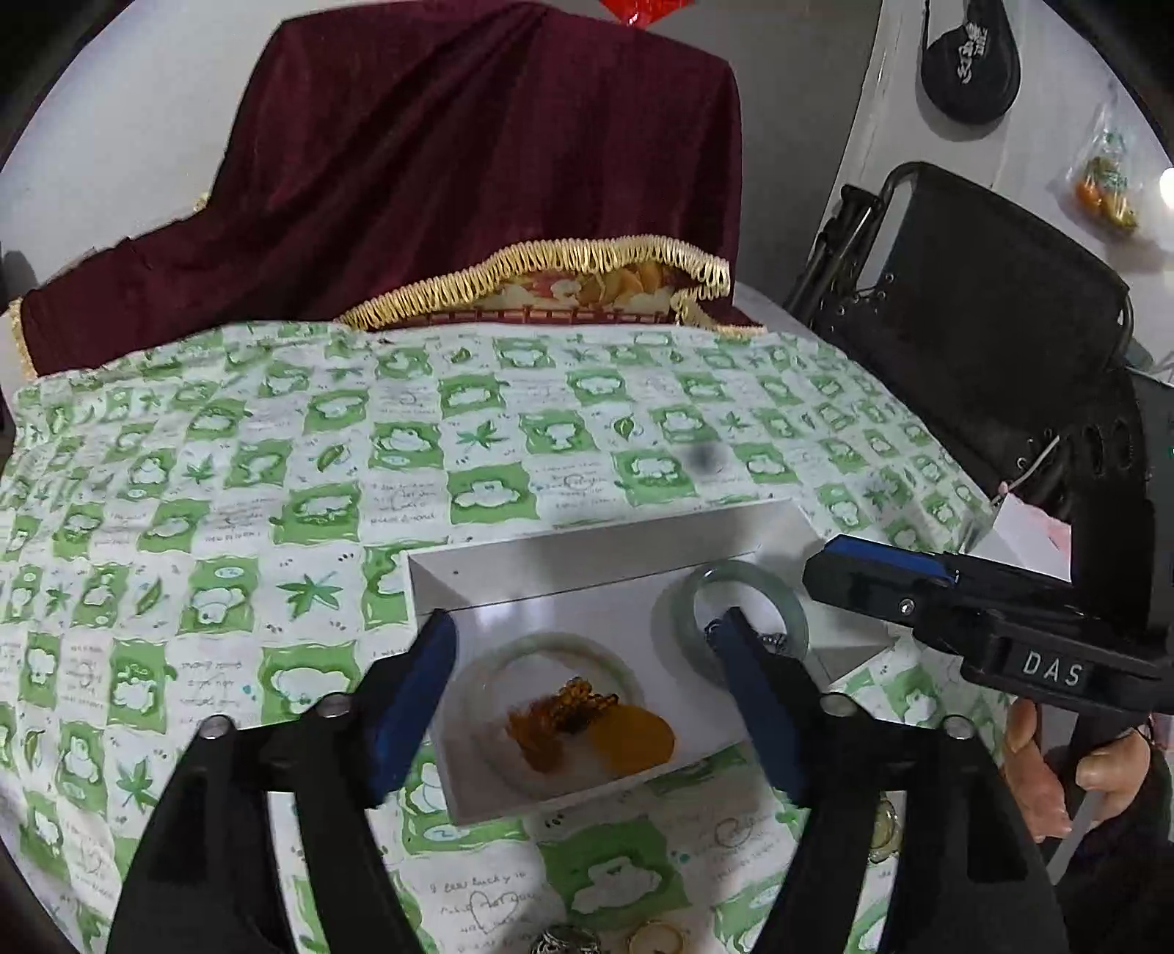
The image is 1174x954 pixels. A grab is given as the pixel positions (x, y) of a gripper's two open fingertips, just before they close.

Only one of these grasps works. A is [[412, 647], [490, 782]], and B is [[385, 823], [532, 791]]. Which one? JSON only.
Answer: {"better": "B", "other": "slips"}

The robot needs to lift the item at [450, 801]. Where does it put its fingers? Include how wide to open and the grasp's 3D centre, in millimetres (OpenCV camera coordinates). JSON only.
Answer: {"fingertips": [[420, 808], [492, 796]], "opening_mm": 25, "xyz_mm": [-44, 101, 120]}

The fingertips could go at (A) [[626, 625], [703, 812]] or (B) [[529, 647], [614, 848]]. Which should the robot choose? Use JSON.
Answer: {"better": "B", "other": "slips"}

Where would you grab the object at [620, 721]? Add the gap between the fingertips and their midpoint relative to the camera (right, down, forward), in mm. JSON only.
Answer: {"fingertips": [[539, 668], [594, 829]], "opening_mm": 68, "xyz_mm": [-9, 91, 148]}

